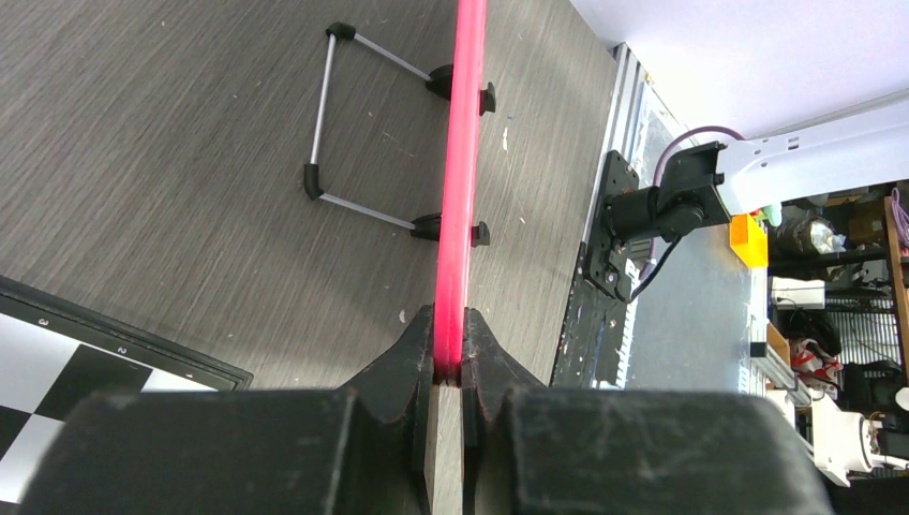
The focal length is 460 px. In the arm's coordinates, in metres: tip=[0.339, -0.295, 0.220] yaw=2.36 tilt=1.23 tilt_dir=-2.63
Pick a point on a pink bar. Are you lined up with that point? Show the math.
Pink bar: at (452, 273)
Spot straight below the gripper: (260, 350)
Offset right in the picture ≈ -0.027 m, after correcting for the viewing angle (in raw pixels, the point is right of the landing spot)
Offset up in the picture ≈ 0.003 m
Picture right, in the arm's axes = (cos(yaw), sin(yaw)) = (cos(2.36), sin(2.36)) = (-0.710, 0.704)
Picture up, in the arm's axes = (-sin(yaw), cos(yaw)) = (-0.704, -0.710)
Move = offset right * picture right + offset up * picture up = -0.027 * (-0.710, 0.704) + 0.003 * (-0.704, -0.710) = (0.017, -0.021) m
New position = tip + move = (0.339, -0.295) + (0.017, -0.021) = (0.356, -0.316) m
Distance to move = sqrt(0.017^2 + (-0.021)^2) = 0.027 m
Lined up (within 0.02 m)? 0.027 >= 0.02, so no
